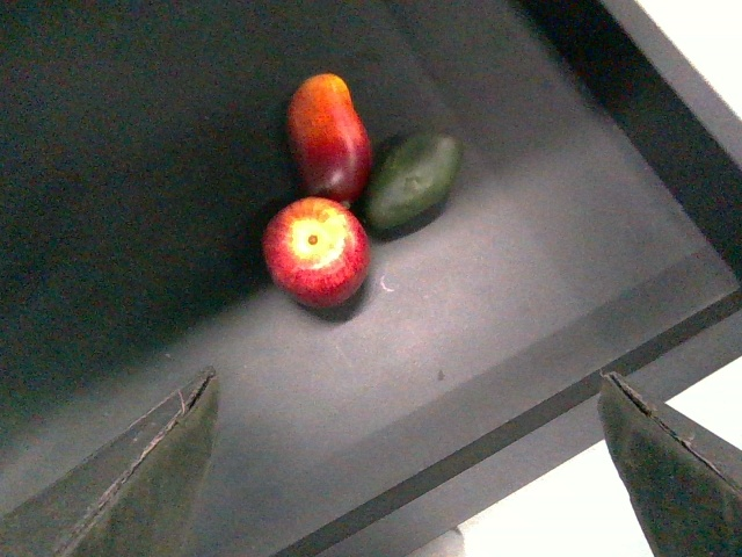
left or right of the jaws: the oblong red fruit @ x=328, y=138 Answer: Left!
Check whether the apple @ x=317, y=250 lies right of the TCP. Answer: no
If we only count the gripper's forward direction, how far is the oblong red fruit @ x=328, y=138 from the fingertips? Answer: That'd be 27.8 cm.
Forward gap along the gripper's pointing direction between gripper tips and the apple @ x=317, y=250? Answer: About 19.8 cm.
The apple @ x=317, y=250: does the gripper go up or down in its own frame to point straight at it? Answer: It's down.
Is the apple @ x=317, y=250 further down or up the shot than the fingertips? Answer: In the shot, the apple @ x=317, y=250 appears further up.
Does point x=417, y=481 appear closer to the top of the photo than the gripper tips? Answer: No.
